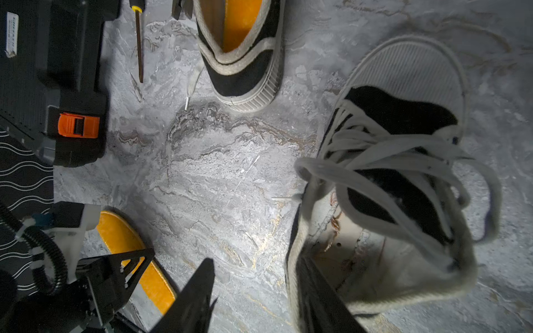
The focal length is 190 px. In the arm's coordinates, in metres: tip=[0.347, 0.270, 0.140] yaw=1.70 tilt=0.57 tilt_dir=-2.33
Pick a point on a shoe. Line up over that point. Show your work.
Shoe: at (250, 44)
Where the gripper would land: (301, 207)
Offset right in the image ≈ -0.029 m
Offset up in the image ≈ 0.136 m
Image right, in the arm's axes = (cos(yaw), sin(yaw)) = (cos(1.70), sin(1.70)) = (-0.129, 0.992)
Image up, in the arm's axes = (-sin(yaw), cos(yaw)) = (-0.992, -0.129)
Move = offset right × image right + offset up × image up = -0.029 × (-0.129, 0.992) + 0.136 × (-0.992, -0.129) = (-0.131, -0.046) m
New position = tip + move = (0.347, 0.270) + (-0.131, -0.046) = (0.216, 0.224) m
Distance to move = √((-0.131)² + (-0.046)²) = 0.139 m
Already lined up (within 0.02 m)? 0.139 ≥ 0.02, so no
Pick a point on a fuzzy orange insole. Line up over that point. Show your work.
Fuzzy orange insole: at (236, 12)
Where the gripper would land: (301, 207)
Offset right in the image ≈ -0.060 m
Offset up in the image ≈ 0.189 m
Image right, in the arm's axes = (cos(yaw), sin(yaw)) = (cos(1.70), sin(1.70)) = (-0.129, 0.992)
Image up, in the arm's axes = (-sin(yaw), cos(yaw)) = (-0.992, -0.129)
Move = offset right × image right + offset up × image up = -0.060 × (-0.129, 0.992) + 0.189 × (-0.992, -0.129) = (-0.180, -0.084) m
New position = tip + move = (0.347, 0.270) + (-0.180, -0.084) = (0.167, 0.186) m
Distance to move = √((-0.180)² + (-0.084)²) = 0.199 m
Already lined up (within 0.02 m)? 0.199 ≥ 0.02, so no
